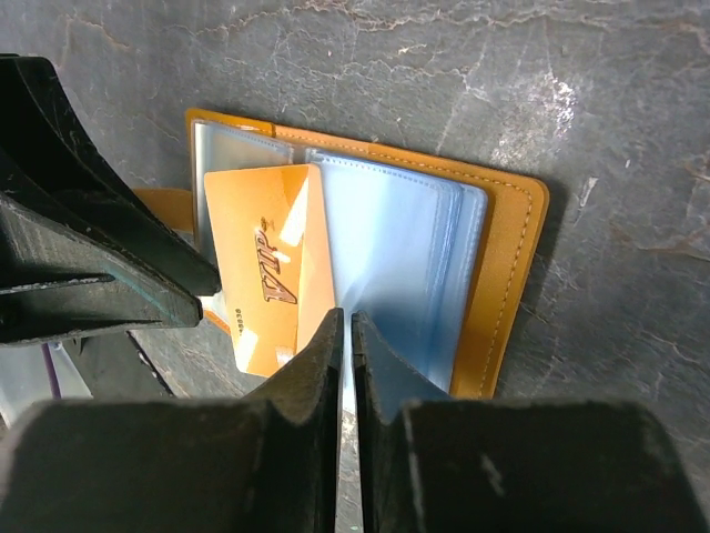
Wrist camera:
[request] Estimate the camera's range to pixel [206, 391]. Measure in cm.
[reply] 25.5
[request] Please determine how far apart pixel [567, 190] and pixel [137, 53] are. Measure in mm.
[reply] 221
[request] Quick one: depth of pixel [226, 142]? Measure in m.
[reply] 0.175
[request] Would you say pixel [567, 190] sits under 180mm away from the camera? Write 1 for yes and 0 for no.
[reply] 1
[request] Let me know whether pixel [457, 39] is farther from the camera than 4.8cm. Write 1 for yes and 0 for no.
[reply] 1
